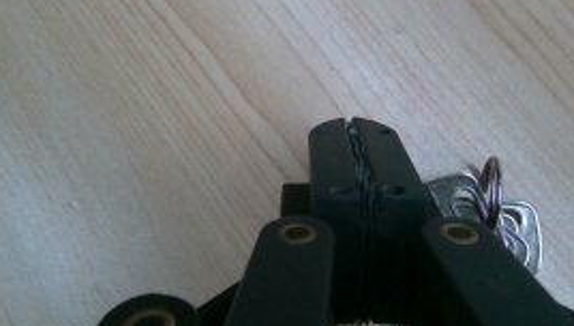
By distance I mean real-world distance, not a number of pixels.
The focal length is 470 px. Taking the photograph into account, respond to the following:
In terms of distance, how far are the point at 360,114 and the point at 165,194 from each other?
0.057m

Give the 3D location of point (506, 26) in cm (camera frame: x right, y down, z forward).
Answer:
(6.2, -3.9, 12.7)

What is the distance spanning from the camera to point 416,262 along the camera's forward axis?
7.5 centimetres

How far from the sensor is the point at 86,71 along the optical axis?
0.434 ft

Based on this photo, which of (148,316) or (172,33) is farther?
(172,33)

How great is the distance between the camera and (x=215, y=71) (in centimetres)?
13.0

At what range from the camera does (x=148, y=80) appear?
131 millimetres

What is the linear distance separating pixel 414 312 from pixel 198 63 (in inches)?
3.45

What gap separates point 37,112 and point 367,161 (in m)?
0.096

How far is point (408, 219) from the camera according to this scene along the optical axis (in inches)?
3.09

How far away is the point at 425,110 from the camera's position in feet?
0.411

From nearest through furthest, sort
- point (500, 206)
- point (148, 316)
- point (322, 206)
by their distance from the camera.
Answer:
point (148, 316) → point (322, 206) → point (500, 206)

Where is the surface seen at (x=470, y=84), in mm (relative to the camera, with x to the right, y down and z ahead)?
(51, -22, 125)

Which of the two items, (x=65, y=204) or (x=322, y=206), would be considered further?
(x=65, y=204)

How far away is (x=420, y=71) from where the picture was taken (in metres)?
0.127

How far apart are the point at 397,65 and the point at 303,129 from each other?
0.105 ft

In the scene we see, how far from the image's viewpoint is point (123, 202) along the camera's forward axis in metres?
0.128

